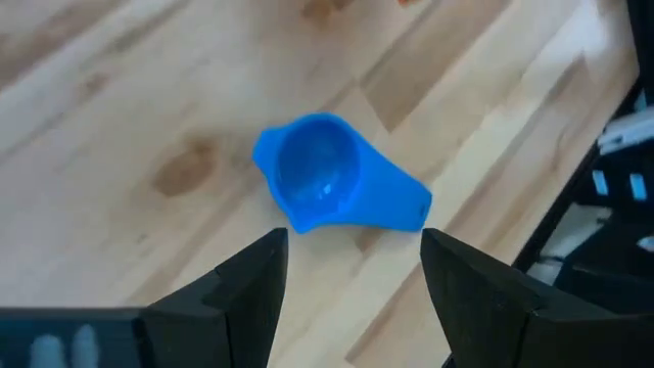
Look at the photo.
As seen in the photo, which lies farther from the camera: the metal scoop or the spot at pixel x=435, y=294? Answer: not in this picture
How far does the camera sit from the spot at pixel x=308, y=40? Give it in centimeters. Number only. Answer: 17.4
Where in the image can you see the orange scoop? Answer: not in this picture
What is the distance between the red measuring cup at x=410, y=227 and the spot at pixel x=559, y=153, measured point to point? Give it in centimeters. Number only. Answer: no red measuring cup in view
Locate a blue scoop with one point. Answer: x=332, y=189
